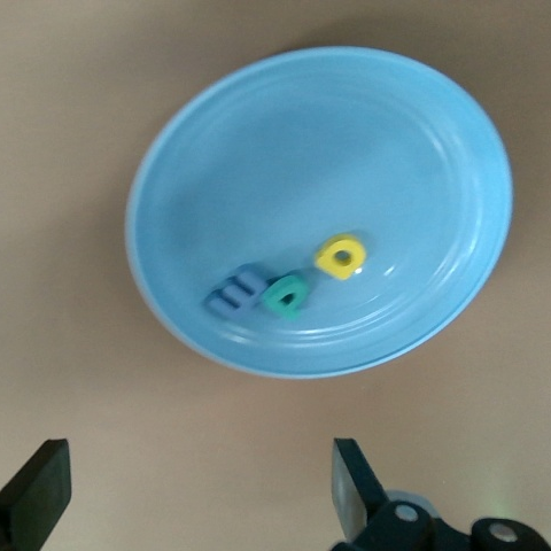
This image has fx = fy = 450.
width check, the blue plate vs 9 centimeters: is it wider Yes
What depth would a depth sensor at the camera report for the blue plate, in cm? 21.1 centimeters
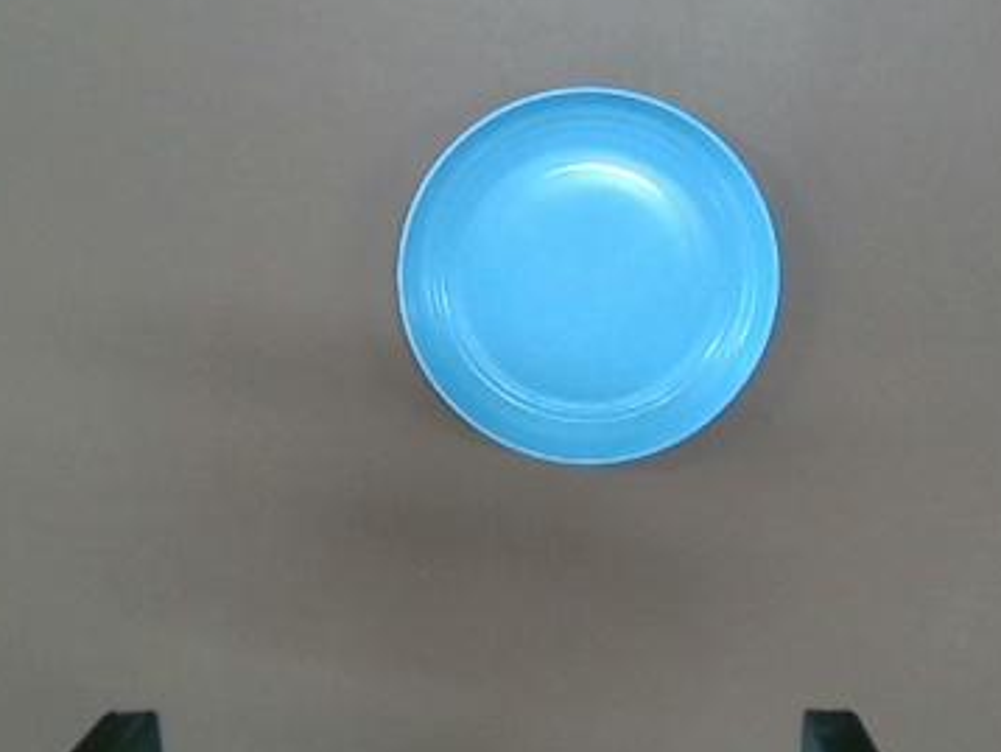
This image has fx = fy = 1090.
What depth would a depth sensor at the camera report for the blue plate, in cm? 57.9 centimeters
